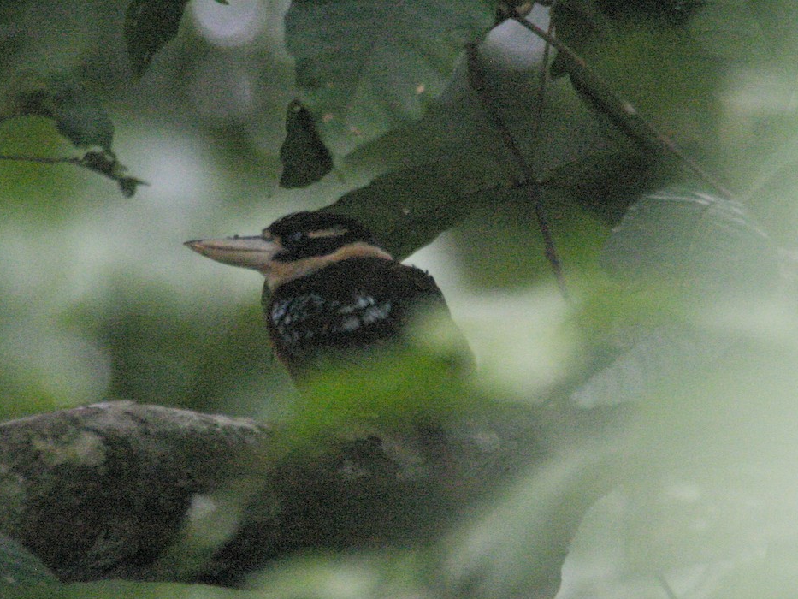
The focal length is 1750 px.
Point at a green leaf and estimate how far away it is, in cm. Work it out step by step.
Location: (424, 200)
Opposite edges: (326, 209), (506, 175)
Span in the image = sqrt((506 - 326)**2 + (209 - 175)**2) = 183 px
True span ~ 8.9 cm
Distance from the camera = focal length * true span / span in the image = 1750 * 8.9 / 183 = 85.1 cm
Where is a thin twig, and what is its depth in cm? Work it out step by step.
Location: (522, 163)
Opposite edges: (466, 46), (569, 297)
Span in the image = sqrt((569 - 466)**2 + (297 - 46)**2) = 271 px
True span ~ 12.4 cm
Distance from the camera = focal length * true span / span in the image = 1750 * 12.4 / 271 = 80.1 cm
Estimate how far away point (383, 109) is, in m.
0.661
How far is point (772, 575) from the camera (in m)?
0.439
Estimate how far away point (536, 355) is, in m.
0.486
